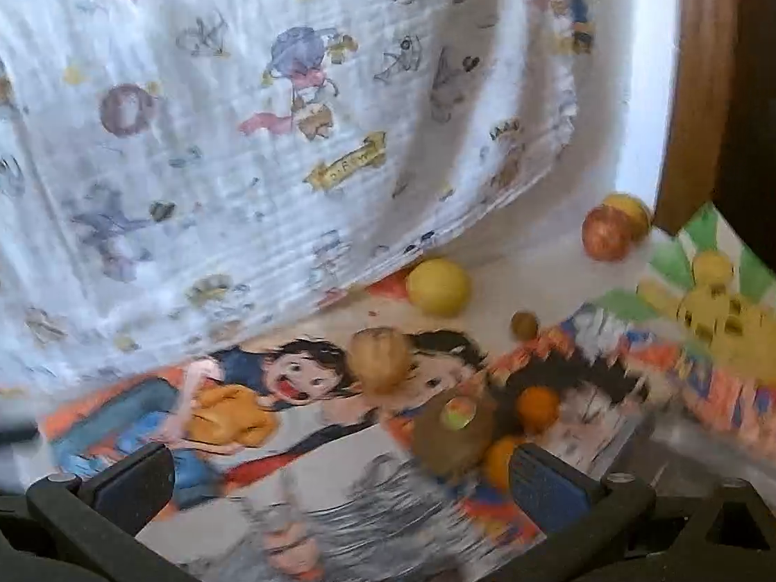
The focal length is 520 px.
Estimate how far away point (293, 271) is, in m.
0.420
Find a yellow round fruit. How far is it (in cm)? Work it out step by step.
Location: (437, 287)
Opposite edges: (414, 268), (464, 306)
Size in pixels = √((464 − 414)² + (306 − 268)²) = 63 px
Real size ≈ 5.8 cm
Distance from the camera = focal length × real size ÷ size in pixels = 520 × 5.8 ÷ 63 = 47.9 cm
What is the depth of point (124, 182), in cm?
31.7
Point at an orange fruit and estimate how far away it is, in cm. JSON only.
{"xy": [537, 406], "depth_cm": 36.1}
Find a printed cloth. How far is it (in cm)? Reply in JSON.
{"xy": [110, 111], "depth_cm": 28.8}
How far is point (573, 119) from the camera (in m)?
0.479
